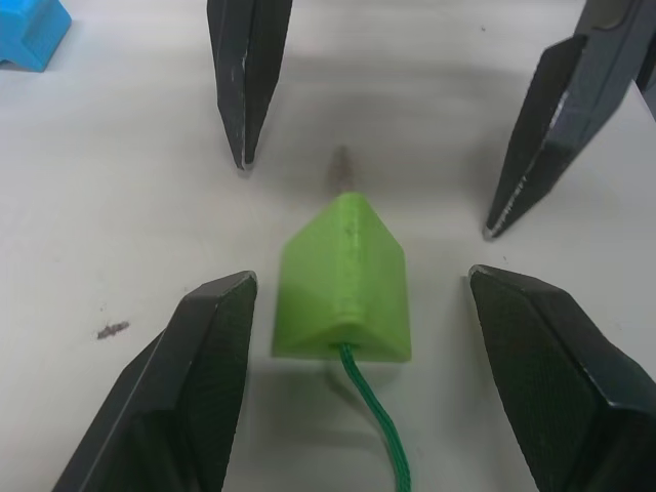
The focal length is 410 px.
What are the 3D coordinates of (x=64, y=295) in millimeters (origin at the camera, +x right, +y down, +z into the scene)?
(-67, 13, 101)

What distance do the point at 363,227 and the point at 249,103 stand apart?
47 millimetres

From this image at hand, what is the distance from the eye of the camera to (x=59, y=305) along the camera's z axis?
0.100 meters

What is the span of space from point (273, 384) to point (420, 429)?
0.034 metres

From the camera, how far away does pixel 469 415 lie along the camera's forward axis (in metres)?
0.089

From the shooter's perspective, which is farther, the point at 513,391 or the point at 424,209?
the point at 424,209

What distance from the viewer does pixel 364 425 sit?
88 mm

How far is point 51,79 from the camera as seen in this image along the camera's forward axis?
0.141 metres

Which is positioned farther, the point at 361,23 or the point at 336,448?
the point at 361,23

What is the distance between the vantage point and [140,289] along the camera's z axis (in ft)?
0.335

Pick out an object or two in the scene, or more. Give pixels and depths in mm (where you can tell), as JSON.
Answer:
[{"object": "green lace", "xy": [387, 428]}, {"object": "light green block", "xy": [344, 298], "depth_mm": 76}]

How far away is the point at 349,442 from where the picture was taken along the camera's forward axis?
0.282 feet

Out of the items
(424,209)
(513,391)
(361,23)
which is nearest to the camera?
(513,391)

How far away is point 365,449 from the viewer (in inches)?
3.36

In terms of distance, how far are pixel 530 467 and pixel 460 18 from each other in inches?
6.31

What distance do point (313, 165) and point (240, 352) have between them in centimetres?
6.5

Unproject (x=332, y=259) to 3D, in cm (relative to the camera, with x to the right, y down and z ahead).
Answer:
(0.1, 0.3, 8.2)

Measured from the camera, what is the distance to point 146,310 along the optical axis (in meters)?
0.100
